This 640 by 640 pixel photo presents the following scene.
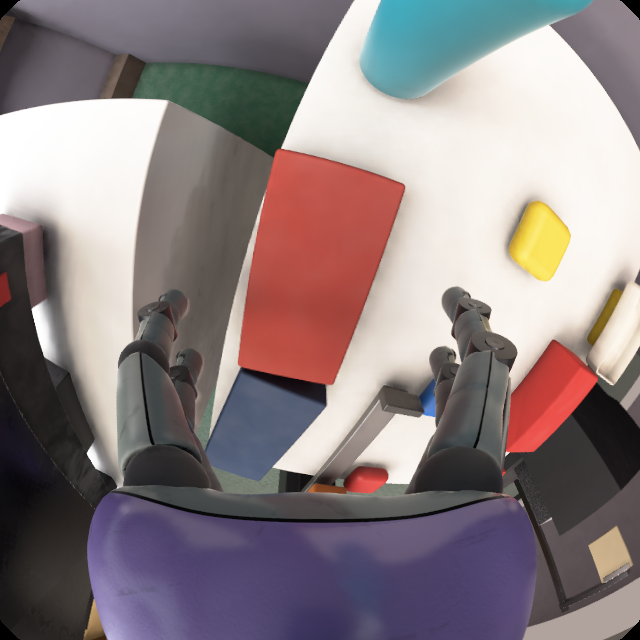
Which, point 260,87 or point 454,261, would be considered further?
point 260,87

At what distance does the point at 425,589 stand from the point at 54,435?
0.313 m

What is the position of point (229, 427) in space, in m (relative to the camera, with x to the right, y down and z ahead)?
(-0.089, 0.106, 0.236)

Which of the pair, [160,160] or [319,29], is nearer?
[160,160]

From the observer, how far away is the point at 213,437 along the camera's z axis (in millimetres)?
246

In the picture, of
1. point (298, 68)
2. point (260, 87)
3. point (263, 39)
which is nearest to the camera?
point (263, 39)

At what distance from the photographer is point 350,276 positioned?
166 mm

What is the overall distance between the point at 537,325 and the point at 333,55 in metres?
0.313

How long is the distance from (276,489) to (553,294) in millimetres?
2311

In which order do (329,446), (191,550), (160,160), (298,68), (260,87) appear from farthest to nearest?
(260,87) → (298,68) → (329,446) → (160,160) → (191,550)

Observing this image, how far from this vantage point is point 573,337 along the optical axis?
232 mm

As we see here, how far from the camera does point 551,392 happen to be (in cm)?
21.0

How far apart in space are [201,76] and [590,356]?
4.202ft

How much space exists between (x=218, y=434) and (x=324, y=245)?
214 mm

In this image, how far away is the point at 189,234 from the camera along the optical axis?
226 mm

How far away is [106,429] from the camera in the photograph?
23.9cm

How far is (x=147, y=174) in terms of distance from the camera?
118 millimetres

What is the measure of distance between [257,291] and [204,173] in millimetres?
134

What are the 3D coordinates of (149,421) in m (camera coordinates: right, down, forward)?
(-0.036, 0.022, 0.046)

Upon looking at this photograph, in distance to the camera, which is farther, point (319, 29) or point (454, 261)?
point (319, 29)

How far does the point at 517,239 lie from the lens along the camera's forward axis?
164mm

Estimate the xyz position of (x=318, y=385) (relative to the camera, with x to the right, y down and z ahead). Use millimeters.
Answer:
(-1, 60, 237)

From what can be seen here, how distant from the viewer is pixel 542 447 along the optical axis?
42.1 centimetres
